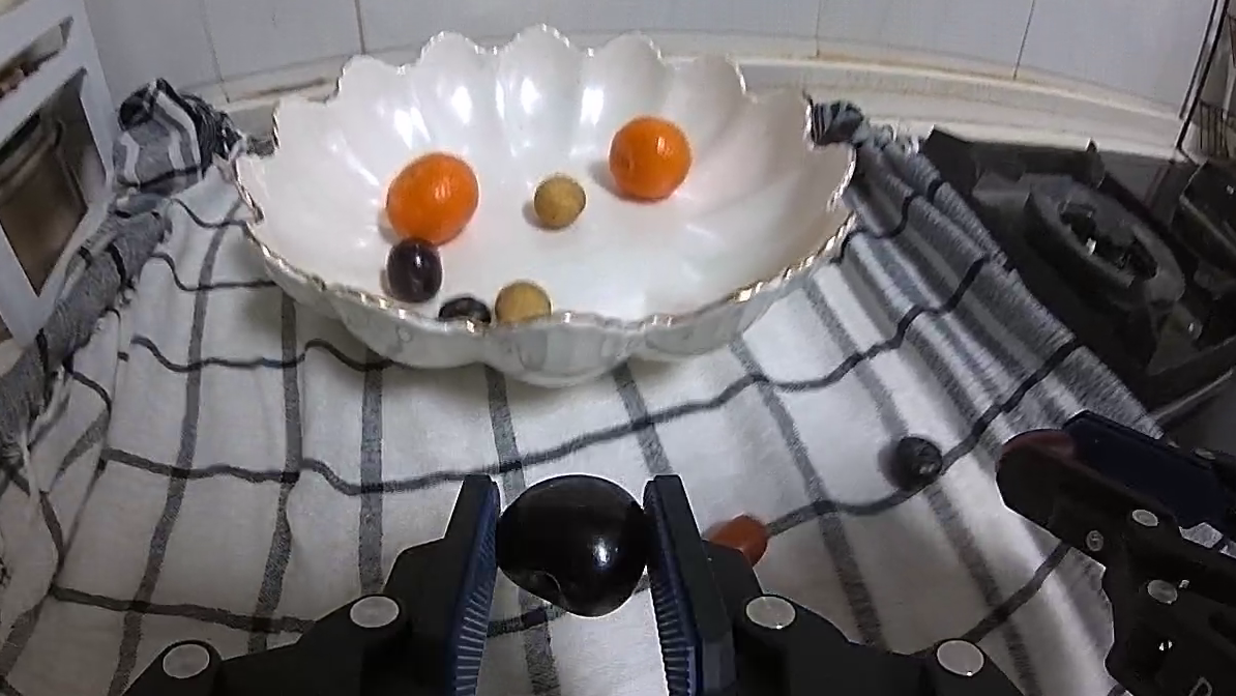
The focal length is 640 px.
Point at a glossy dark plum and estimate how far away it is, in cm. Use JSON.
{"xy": [575, 535], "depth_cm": 11.1}
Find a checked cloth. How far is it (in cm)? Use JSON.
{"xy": [201, 461], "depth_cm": 22.1}
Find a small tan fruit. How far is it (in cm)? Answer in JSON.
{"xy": [557, 204], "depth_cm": 31.1}
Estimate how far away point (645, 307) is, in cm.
28.2
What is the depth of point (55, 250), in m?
0.287
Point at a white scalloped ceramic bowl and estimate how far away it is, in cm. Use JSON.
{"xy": [678, 274], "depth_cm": 29.8}
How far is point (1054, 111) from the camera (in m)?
0.498
